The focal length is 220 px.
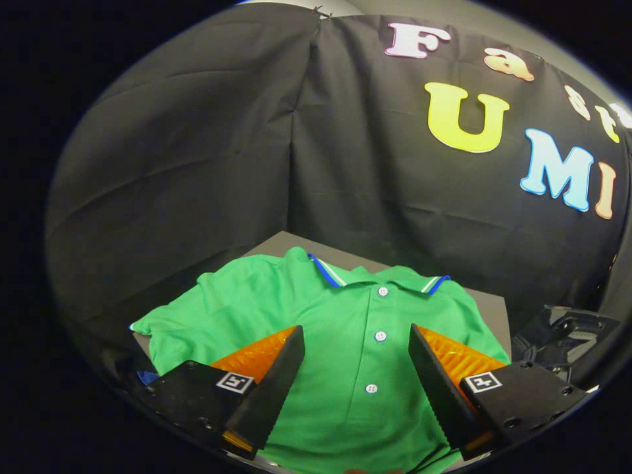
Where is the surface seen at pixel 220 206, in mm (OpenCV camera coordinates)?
(-317, -114, 652)

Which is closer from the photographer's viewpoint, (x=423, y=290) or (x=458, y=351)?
(x=458, y=351)

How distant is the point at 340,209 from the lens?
815mm

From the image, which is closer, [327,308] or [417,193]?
[327,308]

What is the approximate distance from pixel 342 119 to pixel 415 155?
0.30 m

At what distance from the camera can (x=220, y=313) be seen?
7.20 inches

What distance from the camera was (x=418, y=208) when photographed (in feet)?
2.30

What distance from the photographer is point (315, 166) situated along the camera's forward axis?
2.455 feet

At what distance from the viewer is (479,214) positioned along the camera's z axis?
59.6 cm

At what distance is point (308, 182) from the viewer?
776mm

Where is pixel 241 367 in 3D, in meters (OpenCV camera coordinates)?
(-0.043, 0.074, 0.087)

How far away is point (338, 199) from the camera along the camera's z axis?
79.9 cm

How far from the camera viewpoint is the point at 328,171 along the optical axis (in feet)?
2.47

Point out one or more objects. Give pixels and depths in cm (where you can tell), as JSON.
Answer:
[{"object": "shirt", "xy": [356, 329]}, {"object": "table", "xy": [494, 309], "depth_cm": 19.8}]

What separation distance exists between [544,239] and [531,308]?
1.367 feet

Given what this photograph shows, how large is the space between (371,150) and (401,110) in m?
0.21

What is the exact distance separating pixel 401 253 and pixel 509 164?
1.921 feet

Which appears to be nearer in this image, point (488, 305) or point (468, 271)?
point (488, 305)
